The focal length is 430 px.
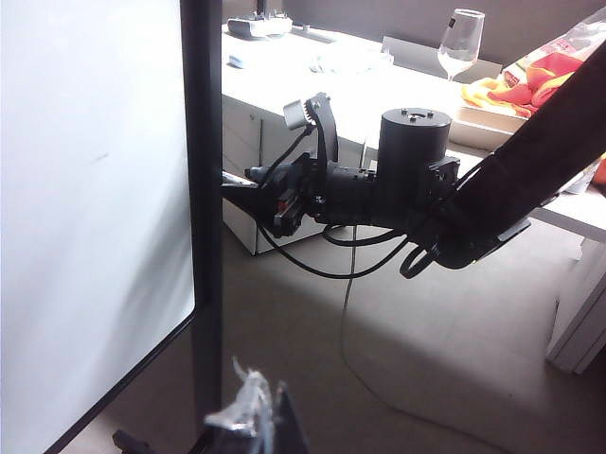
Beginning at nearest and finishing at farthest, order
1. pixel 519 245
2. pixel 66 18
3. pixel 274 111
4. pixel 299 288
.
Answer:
pixel 66 18 < pixel 274 111 < pixel 299 288 < pixel 519 245

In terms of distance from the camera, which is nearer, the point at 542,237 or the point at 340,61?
the point at 340,61

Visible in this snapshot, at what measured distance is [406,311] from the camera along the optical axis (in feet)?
5.131

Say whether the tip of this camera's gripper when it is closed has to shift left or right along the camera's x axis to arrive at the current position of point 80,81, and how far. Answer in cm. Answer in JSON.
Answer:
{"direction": "left", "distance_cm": 14.8}

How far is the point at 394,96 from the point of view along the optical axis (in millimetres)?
1083

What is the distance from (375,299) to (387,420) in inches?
18.46

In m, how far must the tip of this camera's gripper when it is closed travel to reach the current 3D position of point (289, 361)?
1.301

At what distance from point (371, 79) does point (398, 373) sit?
0.883 m

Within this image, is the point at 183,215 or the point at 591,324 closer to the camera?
the point at 183,215

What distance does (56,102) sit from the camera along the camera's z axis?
28.4 cm

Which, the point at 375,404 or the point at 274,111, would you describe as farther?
the point at 375,404

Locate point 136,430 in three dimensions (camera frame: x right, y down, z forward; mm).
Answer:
(-456, 532, 1132)

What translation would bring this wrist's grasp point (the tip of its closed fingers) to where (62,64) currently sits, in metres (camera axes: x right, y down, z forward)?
(-0.151, -0.144, 0.184)

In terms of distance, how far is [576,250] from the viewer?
2.001 meters

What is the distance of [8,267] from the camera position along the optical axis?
0.294 meters

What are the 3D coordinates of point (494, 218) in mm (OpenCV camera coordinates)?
(138, -7, 325)

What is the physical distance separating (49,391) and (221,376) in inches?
13.33

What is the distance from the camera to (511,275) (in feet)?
5.911

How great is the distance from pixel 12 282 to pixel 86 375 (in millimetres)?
149

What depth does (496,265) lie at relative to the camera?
1.846 m

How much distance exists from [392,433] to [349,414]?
125mm

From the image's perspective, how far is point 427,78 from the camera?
4.048 feet

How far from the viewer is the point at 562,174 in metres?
0.283

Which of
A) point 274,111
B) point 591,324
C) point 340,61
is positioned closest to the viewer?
point 274,111

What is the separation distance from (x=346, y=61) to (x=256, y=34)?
0.354m

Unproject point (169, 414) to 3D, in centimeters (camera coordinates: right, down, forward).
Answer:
(-38.3, 50.8, 117.5)

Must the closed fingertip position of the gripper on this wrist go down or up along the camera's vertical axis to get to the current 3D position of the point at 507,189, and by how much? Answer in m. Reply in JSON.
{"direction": "up", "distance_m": 0.066}
